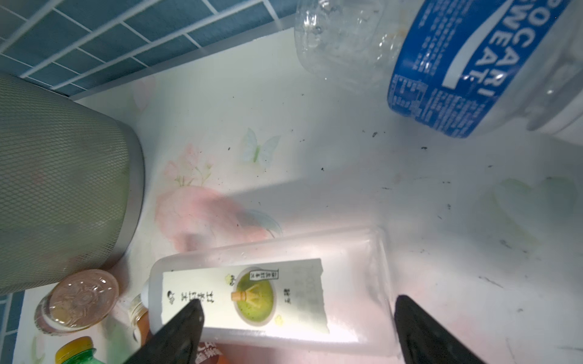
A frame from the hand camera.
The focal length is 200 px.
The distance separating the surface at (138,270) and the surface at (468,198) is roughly 344 millimeters.
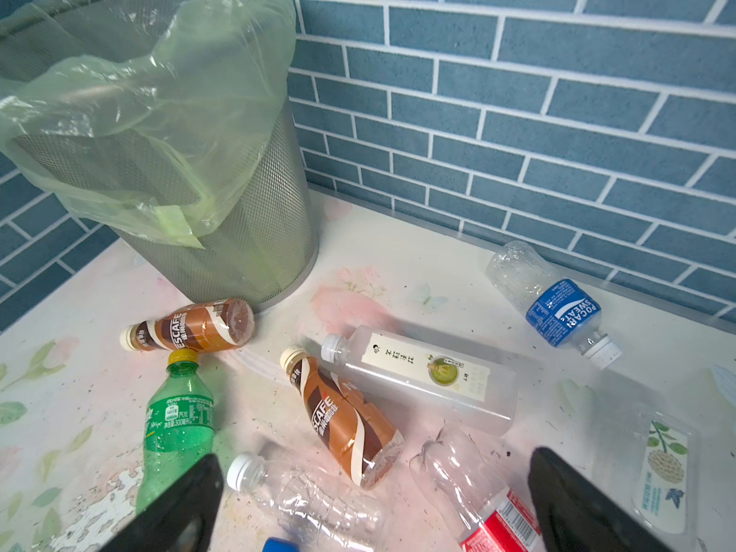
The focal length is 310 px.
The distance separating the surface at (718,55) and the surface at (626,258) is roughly 221 millimeters.
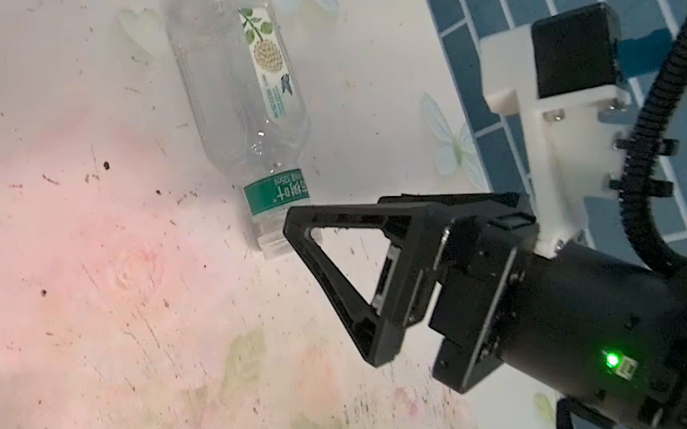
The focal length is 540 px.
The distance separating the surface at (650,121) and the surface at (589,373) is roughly 83 millimeters.
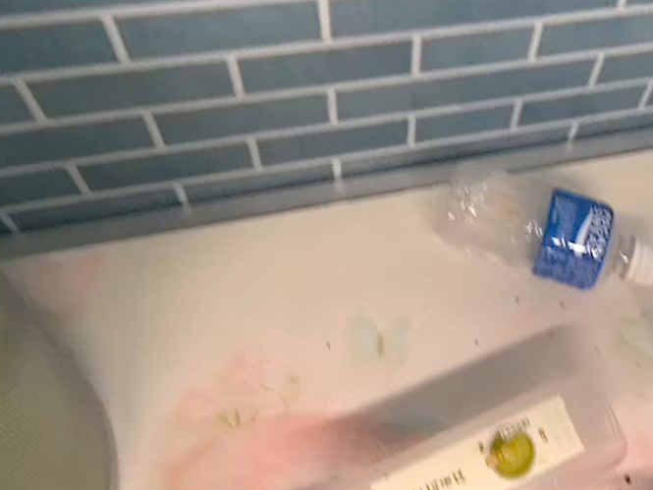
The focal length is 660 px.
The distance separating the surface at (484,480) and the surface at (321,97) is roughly 270 millimeters.
